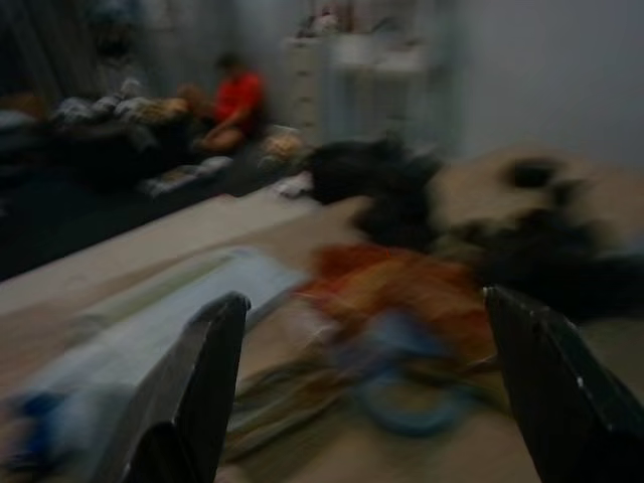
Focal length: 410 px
> How far into the scene is the orange wrapper @ column 403, row 286, counting from the camera in cm? Round it.
27
> How far is the spot at pixel column 559, row 191 from me, looking through this camera in cm? Round it.
48
> Nearer to camera: the spot at pixel column 286, row 321, or the spot at pixel column 170, row 391?
spot at pixel column 170, row 391
> Camera distance of the spot at pixel column 351, row 359 in cm? Round it.
27
> Does the spot at pixel column 148, row 285 or the spot at pixel column 446, row 285 sit farther from the camera?
spot at pixel column 148, row 285
> please estimate depth for the spot at pixel column 253, row 466
Give it in cm. Round it.
23
> Judging from the image, how far is the orange wrapper @ column 403, row 286 from the spot at pixel column 253, row 466 in cm? Round it.
14
